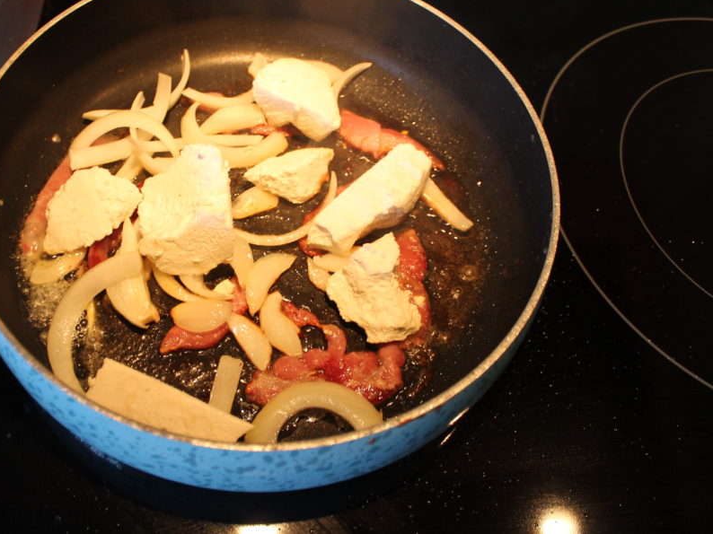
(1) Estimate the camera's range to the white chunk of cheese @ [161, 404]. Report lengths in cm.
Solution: 34.7 centimetres
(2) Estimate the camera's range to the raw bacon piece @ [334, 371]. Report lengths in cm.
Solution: 38.0 centimetres
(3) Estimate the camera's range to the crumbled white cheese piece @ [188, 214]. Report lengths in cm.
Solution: 38.7 centimetres
